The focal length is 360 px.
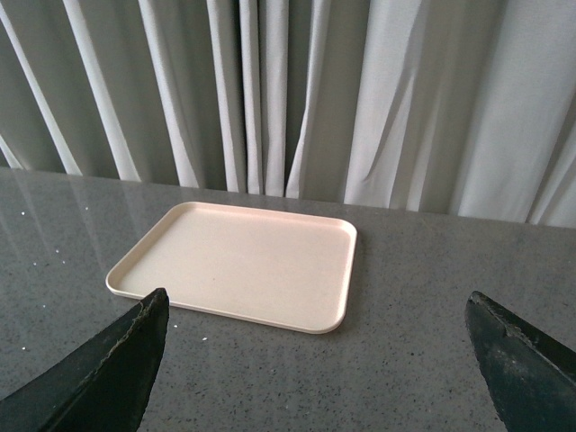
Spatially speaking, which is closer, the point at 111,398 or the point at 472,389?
the point at 111,398

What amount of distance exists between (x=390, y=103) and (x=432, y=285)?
253 mm

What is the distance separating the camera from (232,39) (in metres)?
0.52

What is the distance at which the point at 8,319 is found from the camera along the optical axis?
412 millimetres

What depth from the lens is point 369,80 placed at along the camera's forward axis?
49.9 cm

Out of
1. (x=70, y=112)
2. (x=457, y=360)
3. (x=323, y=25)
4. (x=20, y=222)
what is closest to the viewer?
(x=457, y=360)

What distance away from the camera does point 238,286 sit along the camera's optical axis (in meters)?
0.46

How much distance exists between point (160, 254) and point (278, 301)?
19.8cm

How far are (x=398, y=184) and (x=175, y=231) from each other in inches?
14.29

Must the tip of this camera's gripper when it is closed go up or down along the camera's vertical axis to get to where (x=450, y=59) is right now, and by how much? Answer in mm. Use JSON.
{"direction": "up", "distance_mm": 235}

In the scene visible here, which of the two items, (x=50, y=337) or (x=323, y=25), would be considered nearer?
(x=50, y=337)

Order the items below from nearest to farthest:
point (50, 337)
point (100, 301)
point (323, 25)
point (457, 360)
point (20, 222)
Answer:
point (457, 360), point (50, 337), point (100, 301), point (323, 25), point (20, 222)

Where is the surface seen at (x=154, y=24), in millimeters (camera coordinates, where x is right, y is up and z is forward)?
(-197, 287, 521)

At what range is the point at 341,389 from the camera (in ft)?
1.10

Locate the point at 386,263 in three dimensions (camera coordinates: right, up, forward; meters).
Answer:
(0.136, -0.059, 0.495)

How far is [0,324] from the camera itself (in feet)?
1.33

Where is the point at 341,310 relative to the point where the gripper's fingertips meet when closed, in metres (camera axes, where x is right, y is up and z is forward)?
(0.054, -0.082, 0.313)

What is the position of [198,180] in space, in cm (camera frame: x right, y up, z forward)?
(-17.3, 7.7, 68.9)

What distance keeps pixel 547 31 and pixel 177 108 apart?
524 mm

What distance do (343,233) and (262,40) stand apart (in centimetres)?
30.9

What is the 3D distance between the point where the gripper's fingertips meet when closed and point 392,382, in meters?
0.29

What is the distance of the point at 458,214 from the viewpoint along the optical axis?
609 millimetres

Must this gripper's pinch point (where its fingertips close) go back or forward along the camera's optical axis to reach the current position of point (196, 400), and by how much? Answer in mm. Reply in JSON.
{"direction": "forward", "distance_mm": 228}

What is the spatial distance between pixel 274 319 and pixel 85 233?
0.36 m

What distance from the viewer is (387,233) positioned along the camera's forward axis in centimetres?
55.8

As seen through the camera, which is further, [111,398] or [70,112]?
[70,112]

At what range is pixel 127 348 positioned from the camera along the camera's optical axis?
7.6cm
